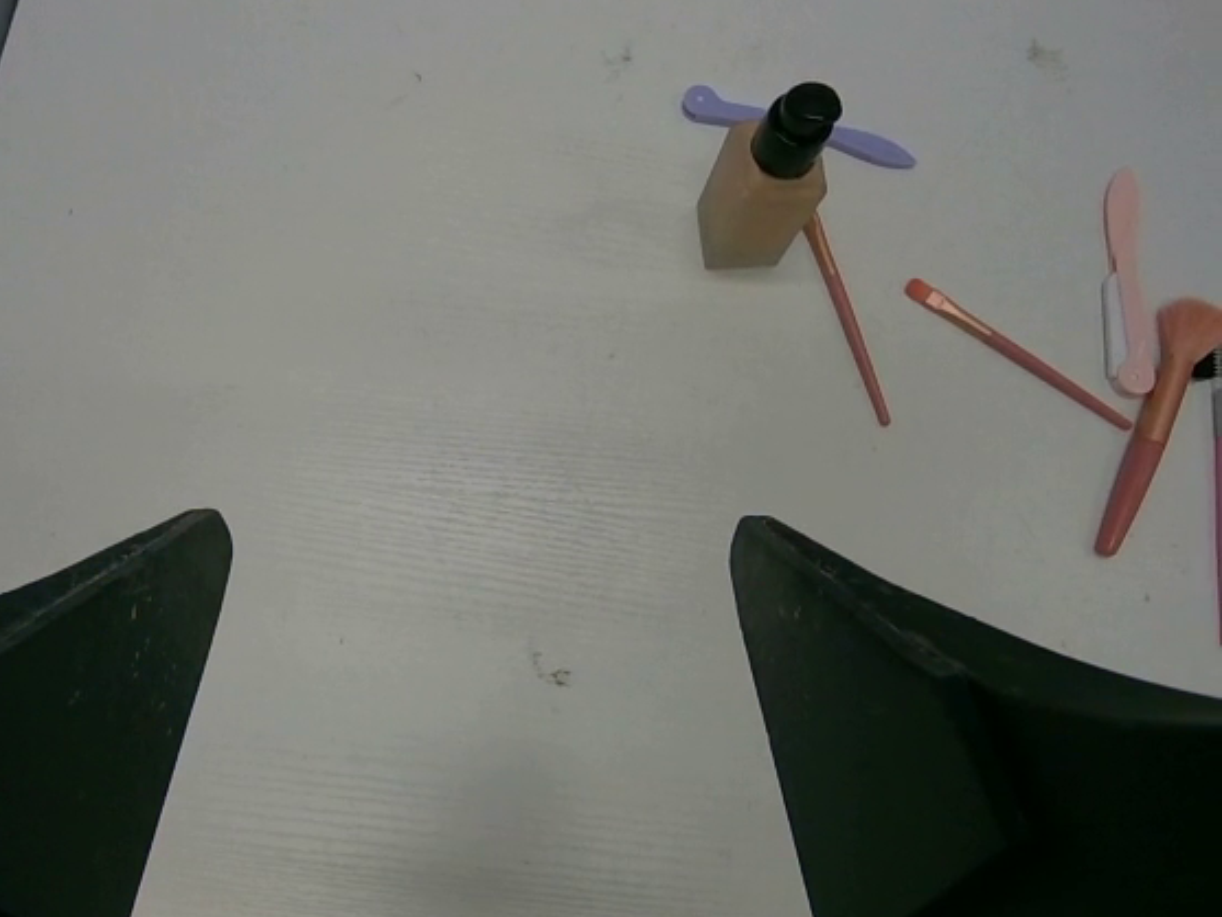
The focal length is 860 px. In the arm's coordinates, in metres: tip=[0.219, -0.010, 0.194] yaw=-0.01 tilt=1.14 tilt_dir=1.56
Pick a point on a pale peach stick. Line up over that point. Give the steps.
Pale peach stick: at (1122, 277)
Where the gripper would land: (494, 600)
Gap right in the image ≈ 0.265 m
Gap up in the image ≈ 0.136 m
Image right, in the arm's axes = (cos(yaw), sin(yaw)) = (cos(-0.01), sin(-0.01)) = (1.000, -0.010)
Image up, in the arm's axes = (-sin(yaw), cos(yaw)) = (0.010, 1.000)
Move = gap right × image right + gap up × image up = 0.265 × (1.000, -0.010) + 0.136 × (0.010, 1.000) = (0.266, 0.133) m
New position = tip + move = (0.219, -0.010) + (0.266, 0.133) = (0.485, 0.123) m
Distance to move = √(0.266² + 0.133²) = 0.297 m
Lined up before moving (within 0.02 m)? 0.297 ≥ 0.02, so no
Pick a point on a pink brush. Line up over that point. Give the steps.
Pink brush: at (1146, 463)
Where the gripper would land: (494, 600)
Gap right in the image ≈ 0.257 m
Gap up in the image ≈ 0.054 m
Image right, in the arm's axes = (cos(yaw), sin(yaw)) = (cos(-0.01), sin(-0.01)) = (1.000, -0.010)
Image up, in the arm's axes = (-sin(yaw), cos(yaw)) = (0.010, 1.000)
Move = gap right × image right + gap up × image up = 0.257 × (1.000, -0.010) + 0.054 × (0.010, 1.000) = (0.258, 0.051) m
New position = tip + move = (0.219, -0.010) + (0.258, 0.051) = (0.477, 0.041) m
Distance to move = √(0.258² + 0.051²) = 0.263 m
Lined up before moving (within 0.02 m)? 0.263 ≥ 0.02, so no
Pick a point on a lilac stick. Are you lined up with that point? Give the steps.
Lilac stick: at (716, 106)
Where the gripper would land: (494, 600)
Gap right in the image ≈ 0.095 m
Gap up in the image ≈ 0.214 m
Image right, in the arm's axes = (cos(yaw), sin(yaw)) = (cos(-0.01), sin(-0.01)) = (1.000, -0.010)
Image up, in the arm's axes = (-sin(yaw), cos(yaw)) = (0.010, 1.000)
Move = gap right × image right + gap up × image up = 0.095 × (1.000, -0.010) + 0.214 × (0.010, 1.000) = (0.097, 0.213) m
New position = tip + move = (0.219, -0.010) + (0.097, 0.213) = (0.316, 0.203) m
Distance to move = √(0.097² + 0.213²) = 0.234 m
Lined up (within 0.02 m)? 0.234 ≥ 0.02, so no
